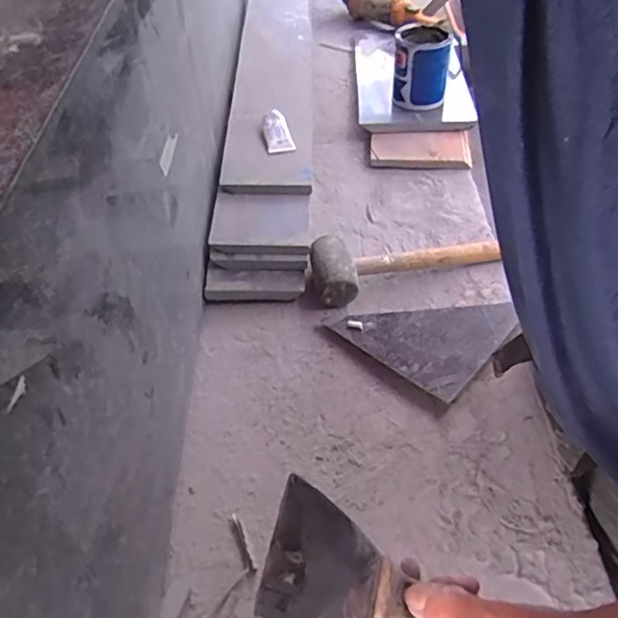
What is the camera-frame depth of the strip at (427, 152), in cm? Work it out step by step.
Opposite edges: (369, 150), (470, 150)
True size across the view ≈ 18.2 cm
Size in pixels = 470 - 369 = 101 px
Focal length ≈ 550 px
Distance from the camera = focal length * true size / size in pixels = 550 * 18.2 / 101 = 99.1 cm
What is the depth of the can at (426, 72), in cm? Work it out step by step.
Opposite edges: (424, 24), (420, 111)
True size across the view ≈ 16.1 cm
Size in pixels = sqrt((424 - 420)^2 + (111 - 24)^2) = 87 px
Distance from the camera = focal length * true size / size in pixels = 550 * 16.1 / 87 = 101.8 cm
